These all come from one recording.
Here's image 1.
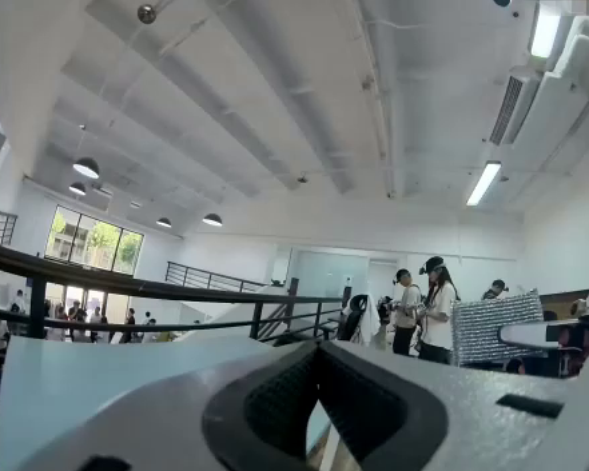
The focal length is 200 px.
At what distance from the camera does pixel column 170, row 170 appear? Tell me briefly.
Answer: 16.9 ft, roughly.
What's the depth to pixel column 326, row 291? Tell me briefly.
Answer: It's roughly 18.6 ft from the lens.
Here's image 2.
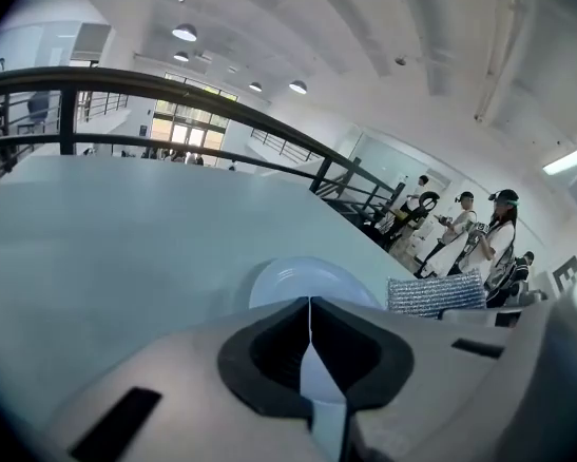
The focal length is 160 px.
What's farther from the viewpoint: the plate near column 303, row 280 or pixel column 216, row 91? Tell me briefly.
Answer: Pixel column 216, row 91.
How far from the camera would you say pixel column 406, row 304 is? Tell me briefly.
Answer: I'd say 0.5 ft.
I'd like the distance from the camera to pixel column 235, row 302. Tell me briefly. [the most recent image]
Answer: Looks like 0.8 ft.
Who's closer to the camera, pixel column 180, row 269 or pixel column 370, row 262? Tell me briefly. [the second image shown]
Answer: Pixel column 180, row 269 is closer.
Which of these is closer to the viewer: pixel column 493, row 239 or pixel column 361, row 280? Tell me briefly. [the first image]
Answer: That would be pixel column 493, row 239.
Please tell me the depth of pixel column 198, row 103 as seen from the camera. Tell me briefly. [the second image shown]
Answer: Pixel column 198, row 103 sits about 1.5 ft away.
